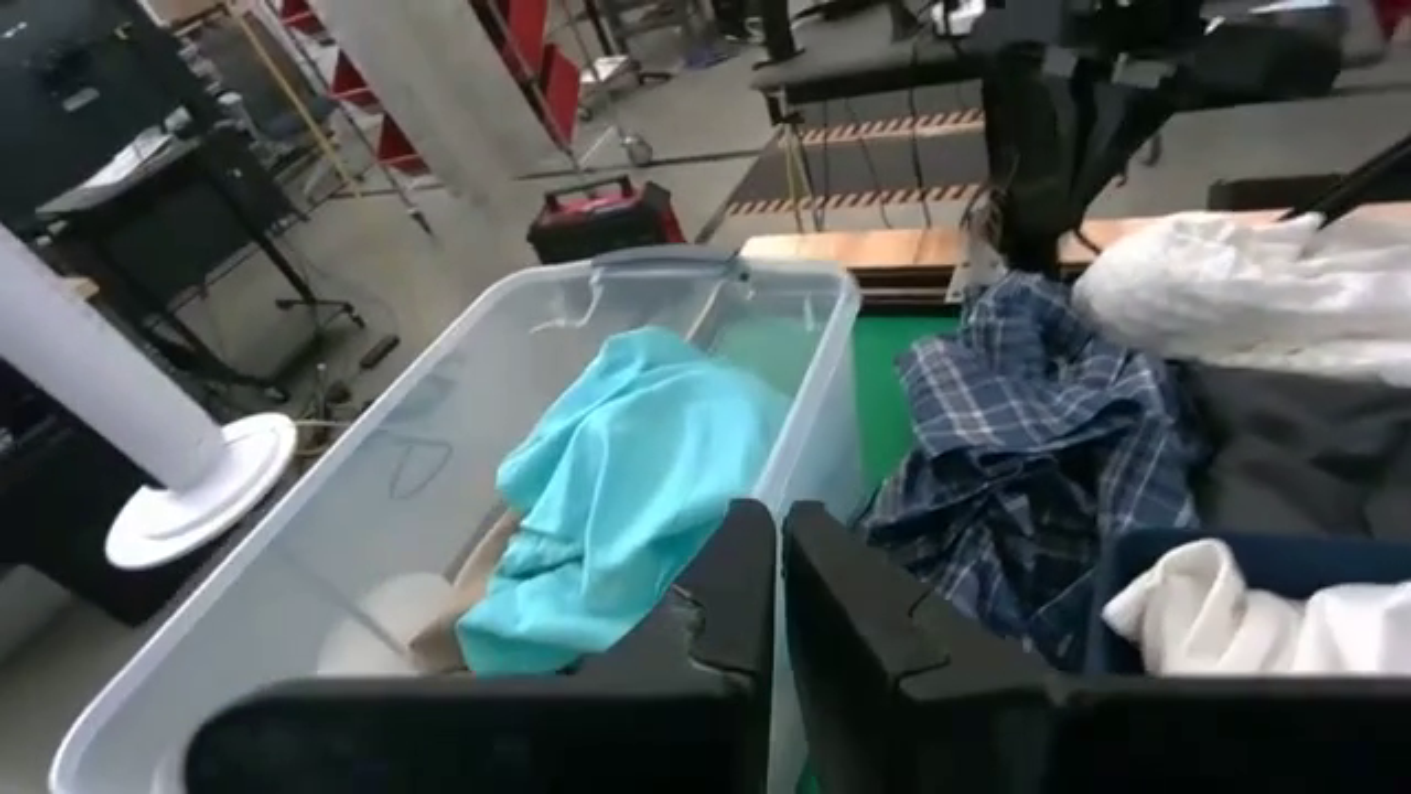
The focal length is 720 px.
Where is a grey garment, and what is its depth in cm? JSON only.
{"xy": [1306, 475], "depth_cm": 46.4}
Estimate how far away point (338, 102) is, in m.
3.586
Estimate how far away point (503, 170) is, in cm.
346.0
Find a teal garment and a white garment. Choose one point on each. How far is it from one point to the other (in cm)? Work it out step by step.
Teal garment: pixel (649, 444), depth ≈ 45.5 cm
White garment: pixel (1275, 296), depth ≈ 54.4 cm
Difference in the image plane ≈ 48.5 cm
Depth difference = 54.4 − 45.5 = 8.9 cm
Total distance = √(difference in the image plane² + depth difference²) = √(48.5² + 8.9²) = 49.3 cm
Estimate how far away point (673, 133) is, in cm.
388.0
